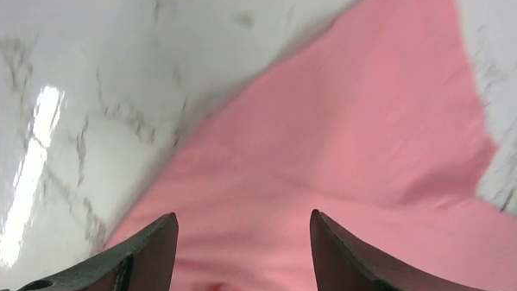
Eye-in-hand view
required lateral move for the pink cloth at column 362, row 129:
right
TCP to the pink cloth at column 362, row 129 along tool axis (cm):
9
